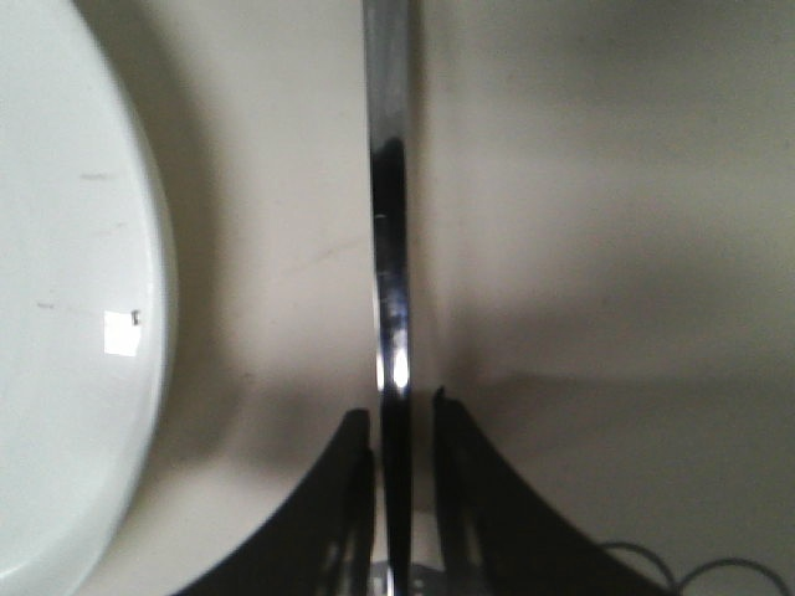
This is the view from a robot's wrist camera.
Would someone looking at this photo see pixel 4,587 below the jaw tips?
yes
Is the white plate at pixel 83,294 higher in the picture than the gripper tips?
yes
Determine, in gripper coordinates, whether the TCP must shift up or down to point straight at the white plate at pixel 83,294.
up
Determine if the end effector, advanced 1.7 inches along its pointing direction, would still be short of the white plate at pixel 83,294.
no
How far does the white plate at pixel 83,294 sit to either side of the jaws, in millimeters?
left 71 millimeters
